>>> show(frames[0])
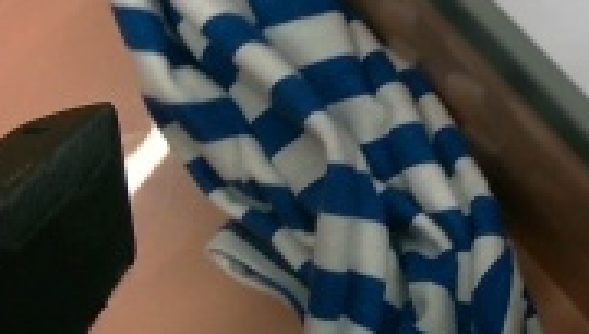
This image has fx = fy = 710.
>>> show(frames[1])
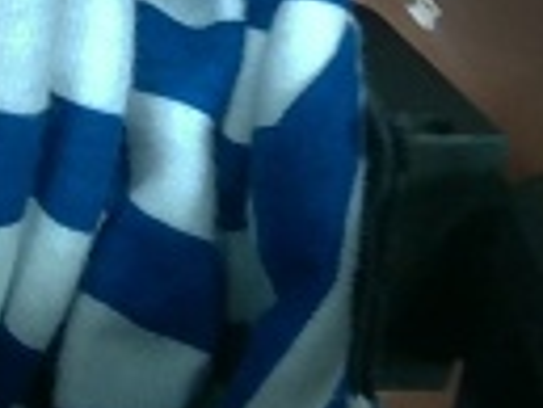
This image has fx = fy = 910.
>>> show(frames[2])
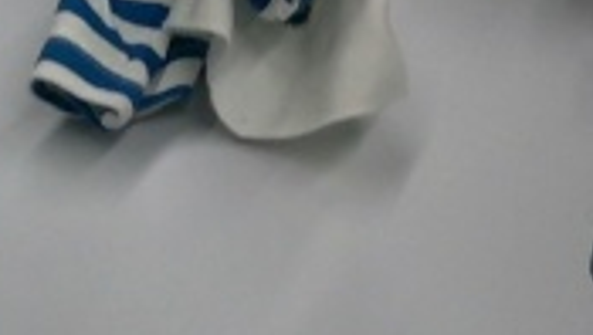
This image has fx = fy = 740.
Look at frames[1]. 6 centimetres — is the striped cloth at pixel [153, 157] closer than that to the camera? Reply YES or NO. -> NO.
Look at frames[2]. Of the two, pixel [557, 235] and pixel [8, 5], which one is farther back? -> Between pixel [557, 235] and pixel [8, 5], the object deeper in the scene is pixel [8, 5].
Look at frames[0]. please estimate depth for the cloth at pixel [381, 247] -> In camera coordinates, the cloth at pixel [381, 247] has a depth of 13.5 centimetres.
